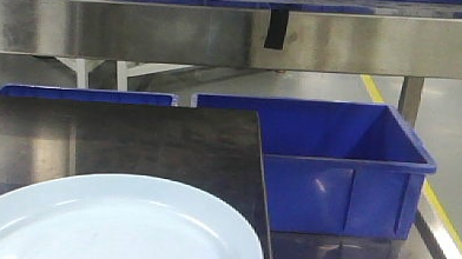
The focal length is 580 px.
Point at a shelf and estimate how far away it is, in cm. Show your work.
Pixel: (120, 26)
Opposite edges: (202, 64), (205, 6)
Apparent size = sqrt((205 - 202)^2 + (64 - 6)^2) = 58 px
Physical size: about 5.7 cm
Depth = focal length * physical size / apparent size = 580 * 5.7 / 58 = 57.0 cm
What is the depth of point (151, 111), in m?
0.599
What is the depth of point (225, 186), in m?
0.460
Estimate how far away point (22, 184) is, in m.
0.449
